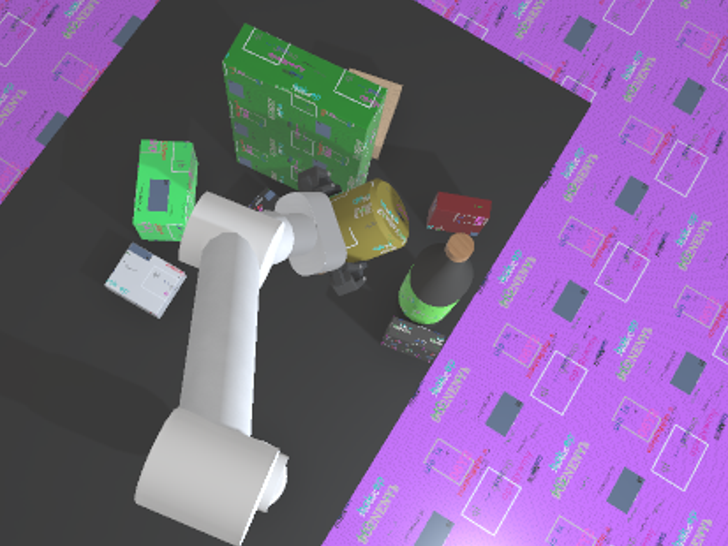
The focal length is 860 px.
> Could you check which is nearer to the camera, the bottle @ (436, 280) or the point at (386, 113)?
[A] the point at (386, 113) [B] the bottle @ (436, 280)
[B]
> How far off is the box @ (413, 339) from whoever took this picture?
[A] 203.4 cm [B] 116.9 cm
[B]
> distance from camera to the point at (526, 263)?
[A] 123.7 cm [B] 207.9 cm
[B]
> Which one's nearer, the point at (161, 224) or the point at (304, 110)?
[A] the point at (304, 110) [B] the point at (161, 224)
[A]
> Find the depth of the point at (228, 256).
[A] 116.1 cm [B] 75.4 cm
[B]
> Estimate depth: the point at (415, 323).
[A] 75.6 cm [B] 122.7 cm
[B]
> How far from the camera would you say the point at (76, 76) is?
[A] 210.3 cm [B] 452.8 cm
[A]
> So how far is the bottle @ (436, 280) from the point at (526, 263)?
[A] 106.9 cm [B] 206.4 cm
[A]
